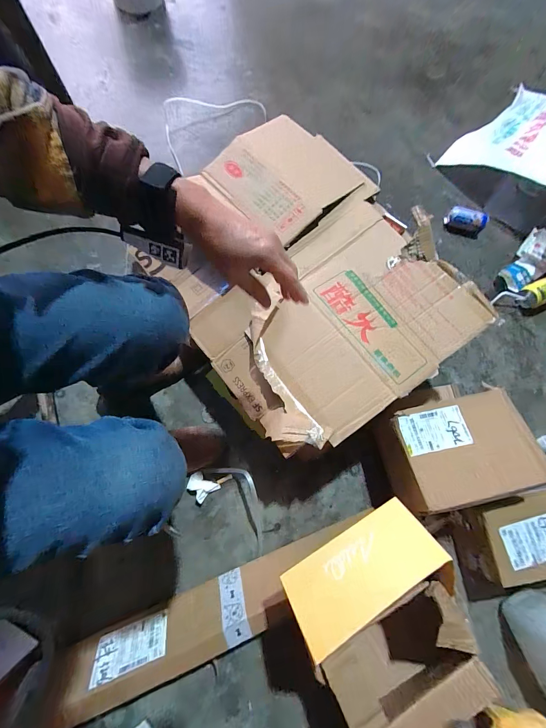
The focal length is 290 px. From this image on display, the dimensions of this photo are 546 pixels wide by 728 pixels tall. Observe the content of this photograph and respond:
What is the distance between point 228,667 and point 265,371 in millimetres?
632

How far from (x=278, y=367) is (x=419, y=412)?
296mm

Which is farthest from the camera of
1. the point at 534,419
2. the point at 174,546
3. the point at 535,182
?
the point at 535,182

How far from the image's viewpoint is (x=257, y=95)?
3.447 feet

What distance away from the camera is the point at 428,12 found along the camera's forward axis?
1111 mm

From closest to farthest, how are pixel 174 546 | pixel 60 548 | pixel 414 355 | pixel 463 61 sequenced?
pixel 60 548, pixel 414 355, pixel 174 546, pixel 463 61

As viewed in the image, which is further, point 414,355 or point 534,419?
point 534,419

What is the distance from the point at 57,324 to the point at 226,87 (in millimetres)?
1263

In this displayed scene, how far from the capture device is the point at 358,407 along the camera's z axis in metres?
0.51

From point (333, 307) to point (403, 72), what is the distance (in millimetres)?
1027

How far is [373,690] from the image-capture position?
478 millimetres

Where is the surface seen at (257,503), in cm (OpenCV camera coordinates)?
(-3.6, 32.4, 68.0)

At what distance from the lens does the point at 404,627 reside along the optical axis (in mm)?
558

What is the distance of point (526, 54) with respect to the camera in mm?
1304

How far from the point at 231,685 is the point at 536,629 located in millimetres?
612

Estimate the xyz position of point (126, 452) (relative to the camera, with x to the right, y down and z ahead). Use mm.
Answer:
(-138, 83, 275)

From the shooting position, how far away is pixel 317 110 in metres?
1.04

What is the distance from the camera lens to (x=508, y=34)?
1.25 m

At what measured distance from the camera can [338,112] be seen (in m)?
1.04

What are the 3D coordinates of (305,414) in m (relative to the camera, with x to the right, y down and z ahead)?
(0.057, 0.090, 0.521)

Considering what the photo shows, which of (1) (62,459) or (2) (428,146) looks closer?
(1) (62,459)

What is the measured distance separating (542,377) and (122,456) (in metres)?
1.02

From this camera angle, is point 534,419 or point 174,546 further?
point 534,419
